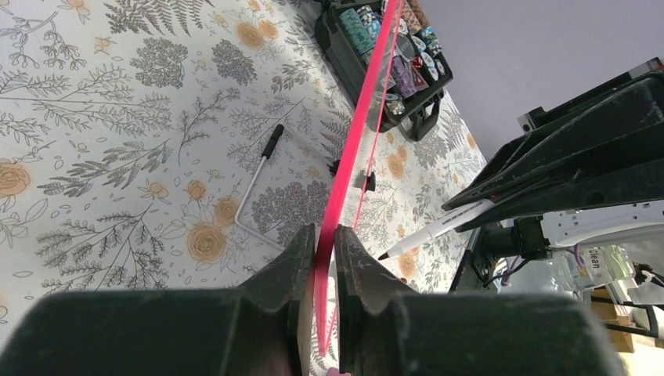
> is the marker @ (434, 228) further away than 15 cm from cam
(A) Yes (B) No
A
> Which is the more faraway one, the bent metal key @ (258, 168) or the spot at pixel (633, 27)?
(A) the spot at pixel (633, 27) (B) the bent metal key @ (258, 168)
A
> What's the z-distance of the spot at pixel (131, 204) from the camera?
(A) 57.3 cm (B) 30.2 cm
B
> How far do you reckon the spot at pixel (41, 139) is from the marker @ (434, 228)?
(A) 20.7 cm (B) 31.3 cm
B
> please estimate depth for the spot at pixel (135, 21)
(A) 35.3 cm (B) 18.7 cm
A
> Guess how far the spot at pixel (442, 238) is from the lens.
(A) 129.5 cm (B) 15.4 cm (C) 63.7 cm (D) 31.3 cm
C
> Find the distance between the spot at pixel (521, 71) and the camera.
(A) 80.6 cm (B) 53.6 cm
A
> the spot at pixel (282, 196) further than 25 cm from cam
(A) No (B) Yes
B
